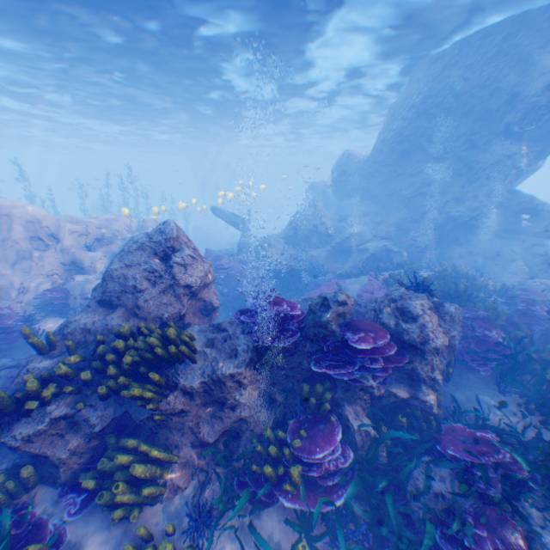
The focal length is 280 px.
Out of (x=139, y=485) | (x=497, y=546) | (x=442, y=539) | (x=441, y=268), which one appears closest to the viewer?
(x=497, y=546)

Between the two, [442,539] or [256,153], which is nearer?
[442,539]

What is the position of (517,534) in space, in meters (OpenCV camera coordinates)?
(3.41, 3.65, 3.86)

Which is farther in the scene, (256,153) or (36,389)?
(256,153)

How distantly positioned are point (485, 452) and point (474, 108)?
16.6 meters

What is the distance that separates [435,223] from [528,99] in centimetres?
635

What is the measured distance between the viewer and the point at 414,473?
4.79 metres

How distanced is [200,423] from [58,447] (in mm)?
2226

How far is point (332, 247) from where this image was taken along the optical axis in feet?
57.4

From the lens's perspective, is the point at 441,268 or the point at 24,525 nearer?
the point at 24,525

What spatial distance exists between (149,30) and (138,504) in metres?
17.7

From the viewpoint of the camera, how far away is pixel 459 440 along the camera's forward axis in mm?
4797

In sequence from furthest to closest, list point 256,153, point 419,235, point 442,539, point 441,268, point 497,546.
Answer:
point 256,153, point 419,235, point 441,268, point 442,539, point 497,546

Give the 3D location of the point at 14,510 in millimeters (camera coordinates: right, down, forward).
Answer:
(-4060, 3659, 4281)

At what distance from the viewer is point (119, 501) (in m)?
4.02

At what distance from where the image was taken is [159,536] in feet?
13.5

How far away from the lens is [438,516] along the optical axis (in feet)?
14.4

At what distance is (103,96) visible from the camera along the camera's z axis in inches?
852

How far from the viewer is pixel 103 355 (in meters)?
4.93

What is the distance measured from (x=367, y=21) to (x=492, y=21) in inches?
223

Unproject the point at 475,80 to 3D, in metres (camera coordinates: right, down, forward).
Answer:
(9.93, -9.63, 13.61)

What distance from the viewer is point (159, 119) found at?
28.3 meters

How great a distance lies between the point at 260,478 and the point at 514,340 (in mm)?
7175
